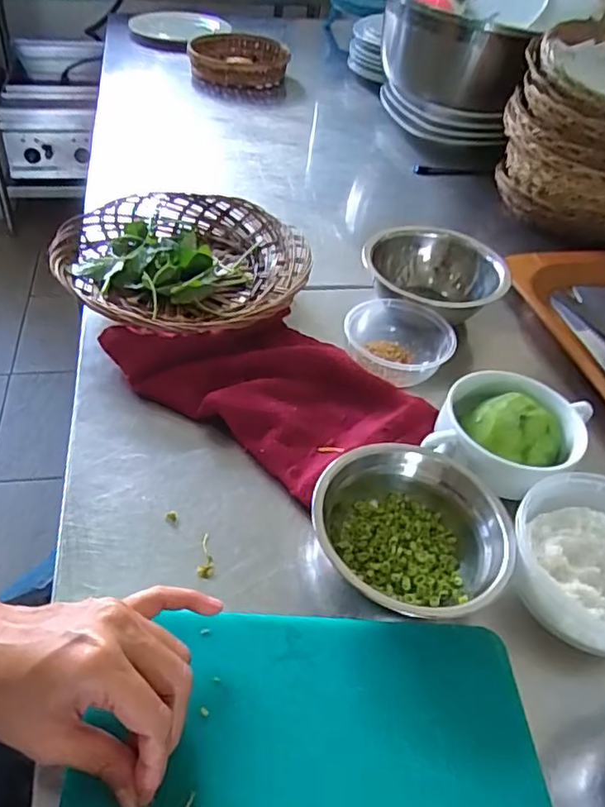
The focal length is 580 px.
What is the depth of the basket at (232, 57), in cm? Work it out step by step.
Edges: (186, 52), (290, 56)
Physical span ≈ 20.3 cm
Span in pixels = √((290 - 186)² + (56 - 52)²) = 104 px
Distance = focal length · physical span / span in pixels = 580 · 20.3 / 104 = 113.2 cm
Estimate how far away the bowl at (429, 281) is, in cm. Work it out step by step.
Edges: (366, 241), (502, 297)
Physical span ≈ 15.0 cm
Span in pixels = √((502 - 366)² + (297 - 241)²) = 147 px
Distance = focal length · physical span / span in pixels = 580 · 15.0 / 147 = 59.2 cm
